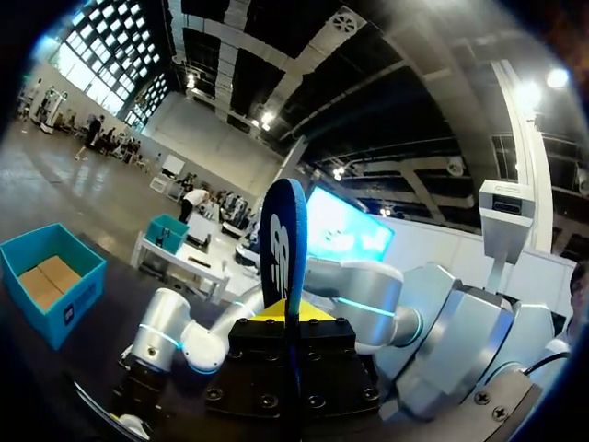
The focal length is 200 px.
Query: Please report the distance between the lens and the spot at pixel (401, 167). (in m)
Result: 5.490 m
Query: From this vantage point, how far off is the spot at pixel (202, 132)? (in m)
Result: 6.927 m
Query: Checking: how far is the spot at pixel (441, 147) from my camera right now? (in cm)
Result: 385.0 cm
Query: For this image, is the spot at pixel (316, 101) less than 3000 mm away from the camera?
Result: no
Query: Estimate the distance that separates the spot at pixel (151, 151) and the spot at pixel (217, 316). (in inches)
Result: 335.3 in
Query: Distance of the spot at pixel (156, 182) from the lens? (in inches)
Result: 224.5 in
